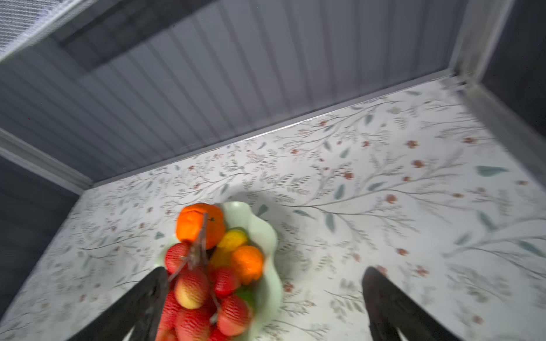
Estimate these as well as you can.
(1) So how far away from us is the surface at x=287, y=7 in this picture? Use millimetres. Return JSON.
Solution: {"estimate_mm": 346}
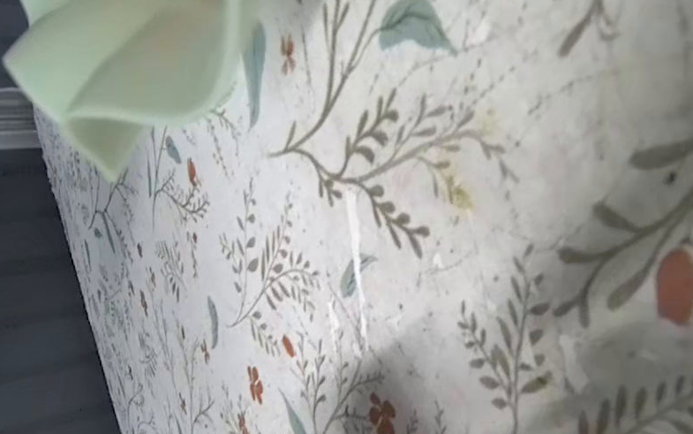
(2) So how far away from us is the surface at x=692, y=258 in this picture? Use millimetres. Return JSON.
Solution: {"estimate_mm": 79}
